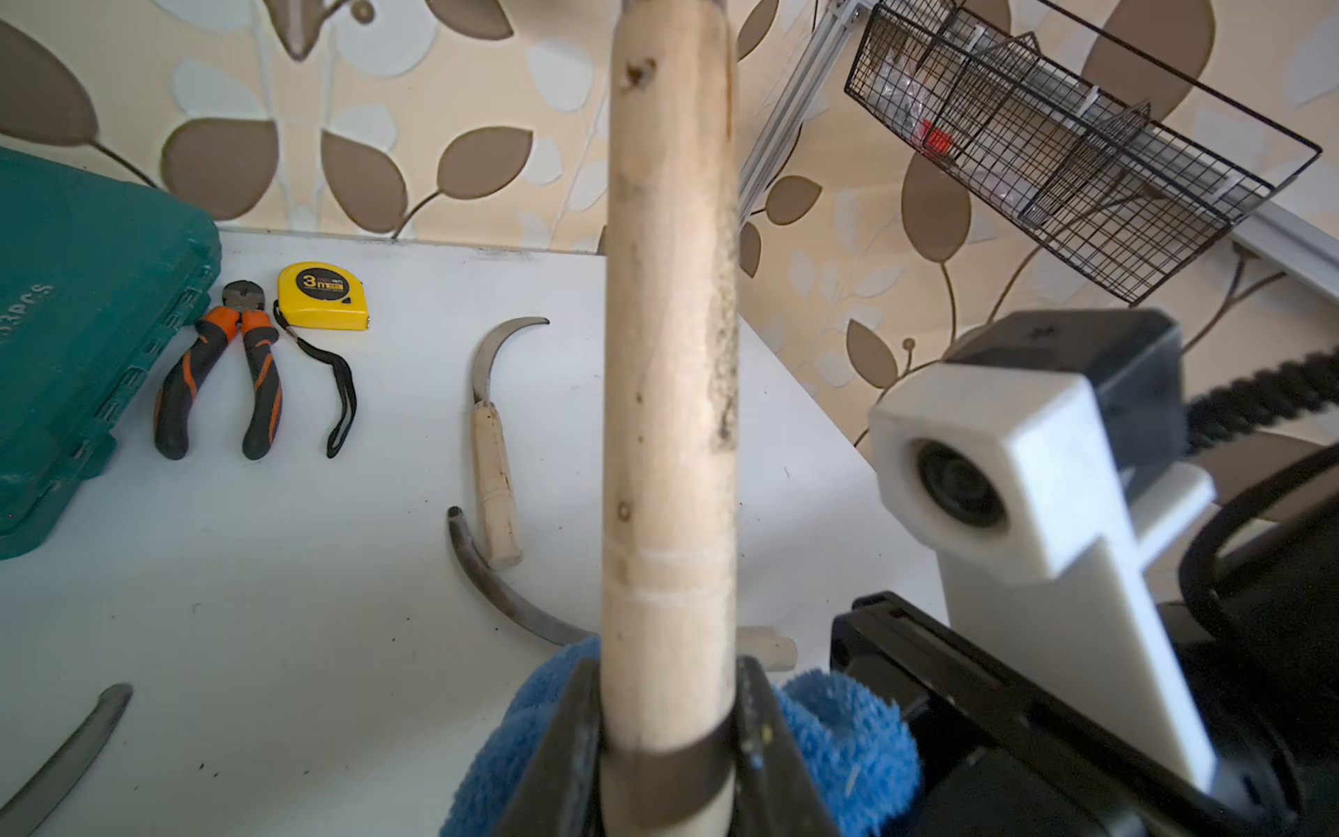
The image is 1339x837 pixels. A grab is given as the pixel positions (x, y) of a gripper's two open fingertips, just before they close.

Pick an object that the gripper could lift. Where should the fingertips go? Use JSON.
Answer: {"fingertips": [[460, 467], [517, 465]]}

